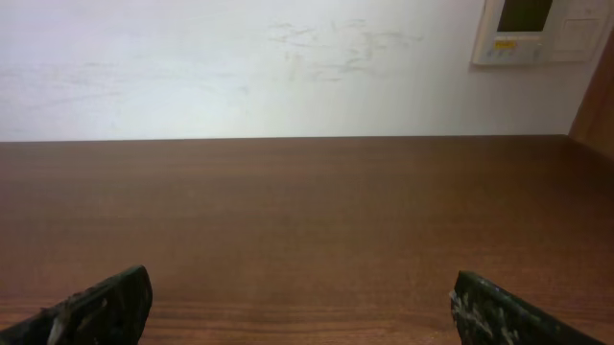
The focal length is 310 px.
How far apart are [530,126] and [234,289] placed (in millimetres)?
660

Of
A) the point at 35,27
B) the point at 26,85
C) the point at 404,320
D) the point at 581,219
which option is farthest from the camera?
the point at 26,85

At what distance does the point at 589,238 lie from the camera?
36.5 cm

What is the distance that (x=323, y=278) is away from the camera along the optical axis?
315 mm

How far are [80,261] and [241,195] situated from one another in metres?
0.199

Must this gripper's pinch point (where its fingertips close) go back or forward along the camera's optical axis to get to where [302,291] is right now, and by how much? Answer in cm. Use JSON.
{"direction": "forward", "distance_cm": 20.6}

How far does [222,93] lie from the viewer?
0.584 meters

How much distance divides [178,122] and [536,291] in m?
0.603

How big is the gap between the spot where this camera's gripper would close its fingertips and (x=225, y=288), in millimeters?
236

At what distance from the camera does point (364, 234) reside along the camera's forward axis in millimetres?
372

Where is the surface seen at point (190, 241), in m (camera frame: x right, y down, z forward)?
(-0.132, 0.082, 0.361)

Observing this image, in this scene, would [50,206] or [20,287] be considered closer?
[20,287]

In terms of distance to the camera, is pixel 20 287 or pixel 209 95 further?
pixel 209 95

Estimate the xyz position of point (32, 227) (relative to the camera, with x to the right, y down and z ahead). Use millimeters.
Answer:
(-340, 70, 386)

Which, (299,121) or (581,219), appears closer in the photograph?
(581,219)

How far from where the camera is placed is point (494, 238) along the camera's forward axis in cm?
36.5

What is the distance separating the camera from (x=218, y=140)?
617 mm

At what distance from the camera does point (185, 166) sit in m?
0.525

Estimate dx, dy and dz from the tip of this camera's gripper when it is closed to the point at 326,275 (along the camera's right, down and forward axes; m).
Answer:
(0.023, 0.071, 0.223)

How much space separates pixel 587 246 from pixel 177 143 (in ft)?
2.099

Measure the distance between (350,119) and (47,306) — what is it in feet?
1.703

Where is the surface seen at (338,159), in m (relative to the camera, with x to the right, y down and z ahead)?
(0.059, -0.021, 0.541)

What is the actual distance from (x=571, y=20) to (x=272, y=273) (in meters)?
0.648

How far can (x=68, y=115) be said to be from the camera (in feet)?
1.953

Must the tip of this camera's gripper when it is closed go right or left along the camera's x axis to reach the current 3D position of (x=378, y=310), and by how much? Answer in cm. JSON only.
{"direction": "right", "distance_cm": 6.8}

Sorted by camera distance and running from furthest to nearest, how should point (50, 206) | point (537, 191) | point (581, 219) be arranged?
1. point (537, 191)
2. point (50, 206)
3. point (581, 219)

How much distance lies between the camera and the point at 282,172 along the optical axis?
0.504m
